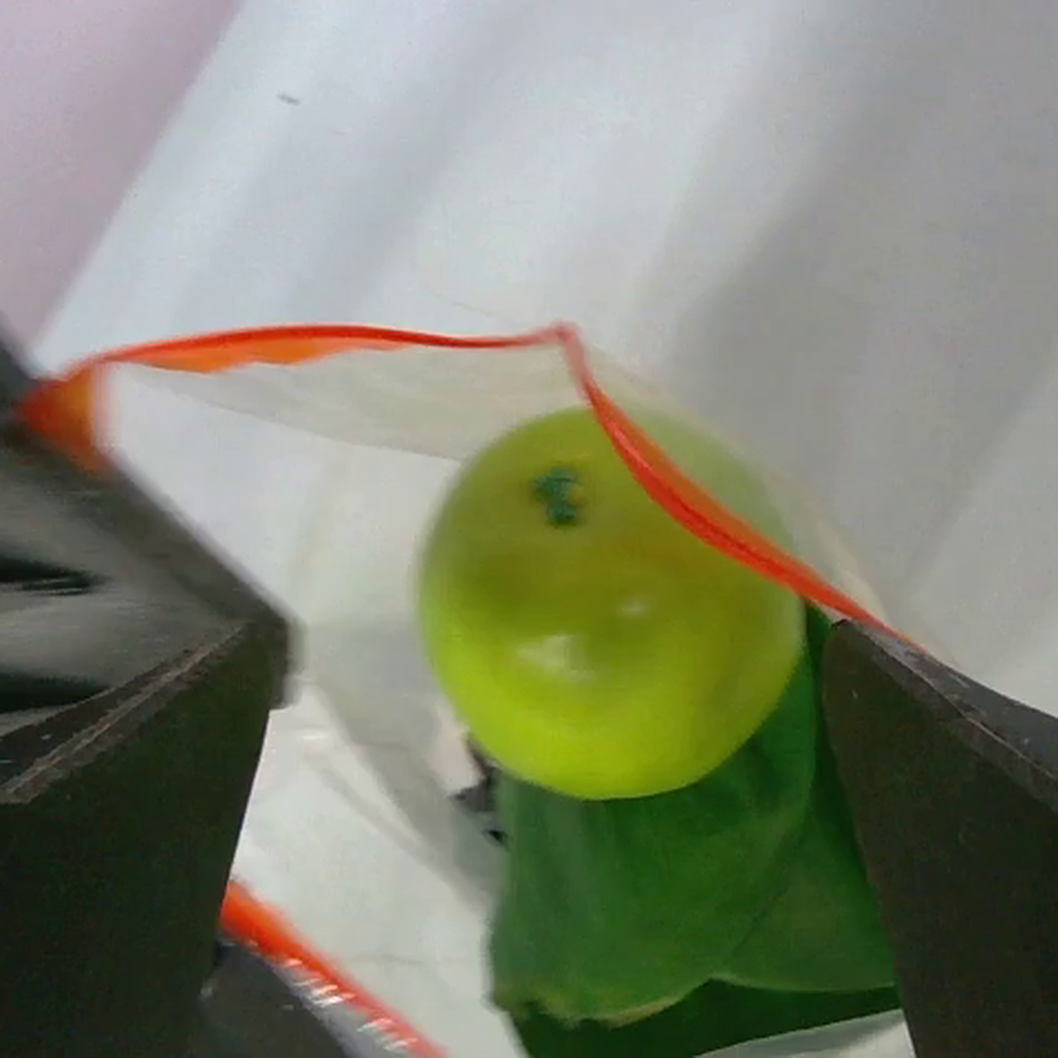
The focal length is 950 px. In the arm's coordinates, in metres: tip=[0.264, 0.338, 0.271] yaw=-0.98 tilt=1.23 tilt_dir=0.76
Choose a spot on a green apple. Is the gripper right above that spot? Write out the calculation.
Green apple: pixel (613, 644)
Spot straight below the gripper: (608, 669)
Error right in the image ≈ 0.001 m
Error up in the image ≈ 0.005 m
Image right, in the arm's axes = (cos(yaw), sin(yaw)) = (cos(-0.98), sin(-0.98)) = (0.557, -0.830)
Image up, in the arm's axes = (-sin(yaw), cos(yaw)) = (0.830, 0.557)
Move = error right * image right + error up * image up = 0.001 * (0.557, -0.830) + 0.005 * (0.830, 0.557) = (0.005, 0.002) m
Target = tip + move = (0.264, 0.338) + (0.005, 0.002) = (0.269, 0.340) m
Length of the move = sqrt(0.005^2 + 0.002^2) = 0.005 m
Lined up (within 0.02 m)? 0.005 < 0.02, so yes
